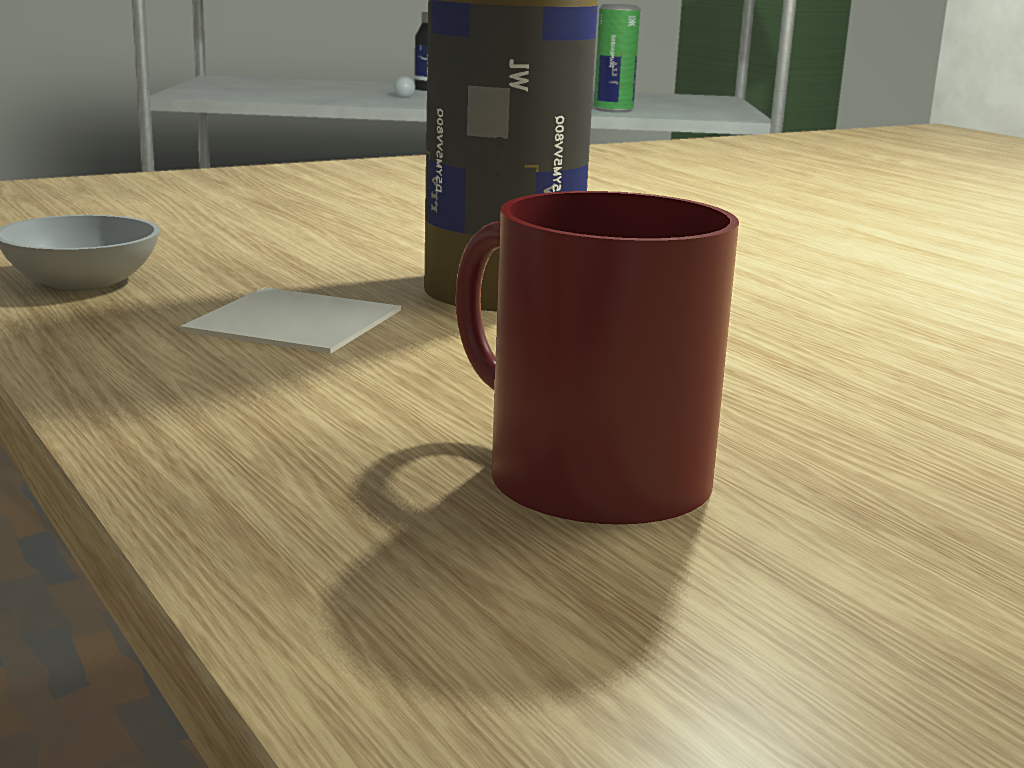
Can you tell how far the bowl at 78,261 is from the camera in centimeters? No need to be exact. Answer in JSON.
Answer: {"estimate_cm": 65}
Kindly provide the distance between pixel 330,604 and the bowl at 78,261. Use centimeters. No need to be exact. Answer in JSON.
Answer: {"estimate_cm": 35}
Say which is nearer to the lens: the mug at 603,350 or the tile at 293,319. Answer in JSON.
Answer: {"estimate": "mug"}
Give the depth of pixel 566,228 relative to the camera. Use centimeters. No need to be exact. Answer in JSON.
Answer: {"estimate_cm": 47}
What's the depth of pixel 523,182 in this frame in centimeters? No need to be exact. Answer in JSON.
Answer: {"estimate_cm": 64}
